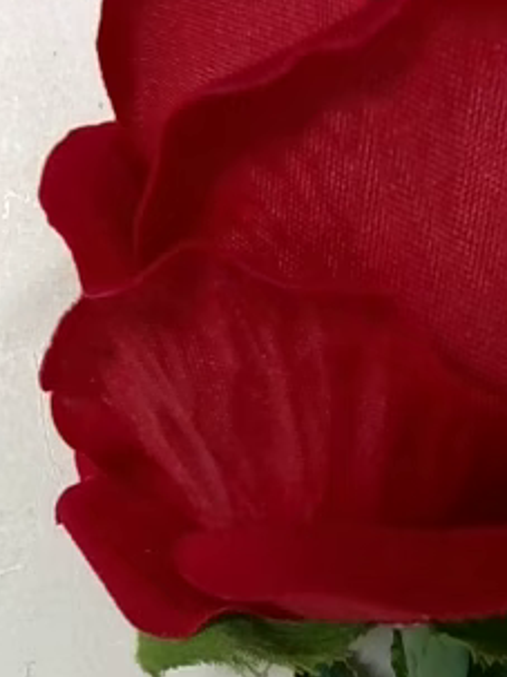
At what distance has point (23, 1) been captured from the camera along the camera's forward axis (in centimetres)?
12.8

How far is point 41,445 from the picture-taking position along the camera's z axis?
12.5 cm

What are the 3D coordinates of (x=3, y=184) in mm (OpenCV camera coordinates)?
(-34, -21, 127)

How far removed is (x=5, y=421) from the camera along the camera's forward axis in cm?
12.5

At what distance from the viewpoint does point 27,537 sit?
0.407 feet

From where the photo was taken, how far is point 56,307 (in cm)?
12.6

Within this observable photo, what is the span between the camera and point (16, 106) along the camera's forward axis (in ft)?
0.418

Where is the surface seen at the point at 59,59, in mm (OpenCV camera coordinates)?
(-26, -37, 128)

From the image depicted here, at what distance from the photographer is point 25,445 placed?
0.410 feet

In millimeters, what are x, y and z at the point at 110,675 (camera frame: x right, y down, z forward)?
(-21, 49, 123)

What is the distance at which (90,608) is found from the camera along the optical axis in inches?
4.88

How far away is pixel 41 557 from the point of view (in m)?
0.124
